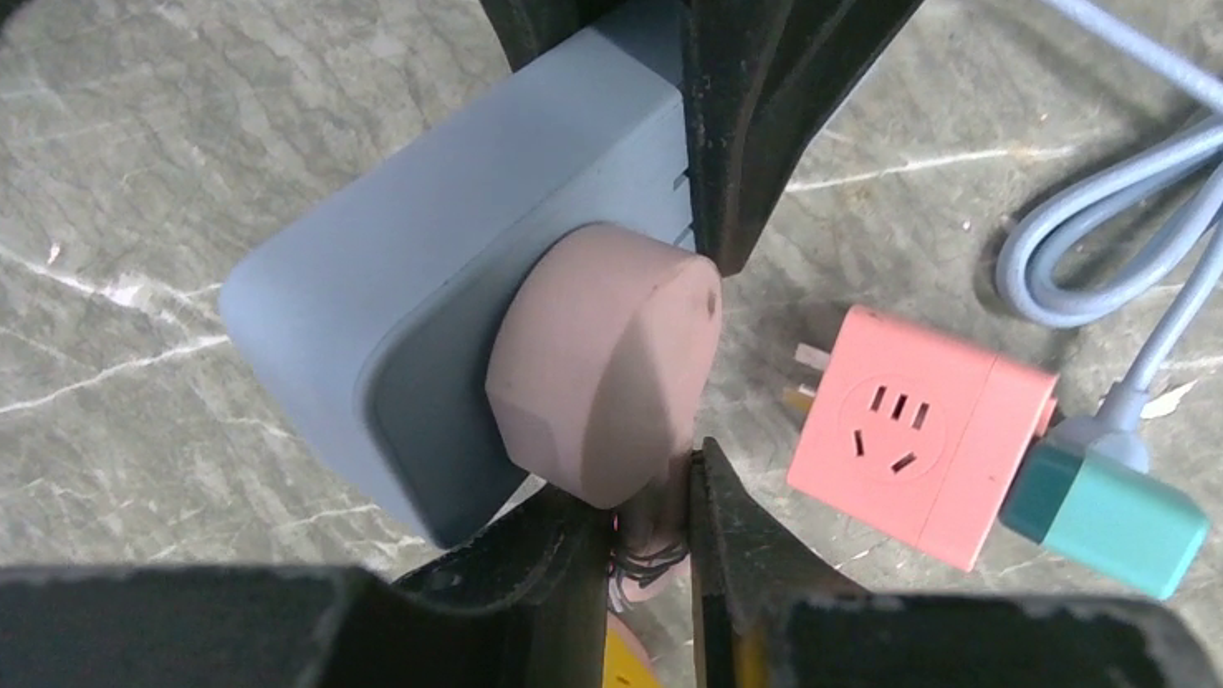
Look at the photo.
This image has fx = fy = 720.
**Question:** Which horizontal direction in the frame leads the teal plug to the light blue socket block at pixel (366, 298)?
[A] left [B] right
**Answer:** A

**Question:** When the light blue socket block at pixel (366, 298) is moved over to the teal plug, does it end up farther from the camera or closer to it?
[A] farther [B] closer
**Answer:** A

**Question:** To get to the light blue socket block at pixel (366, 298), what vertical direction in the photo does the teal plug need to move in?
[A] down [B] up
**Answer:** B

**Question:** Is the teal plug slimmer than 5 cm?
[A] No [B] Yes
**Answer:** B

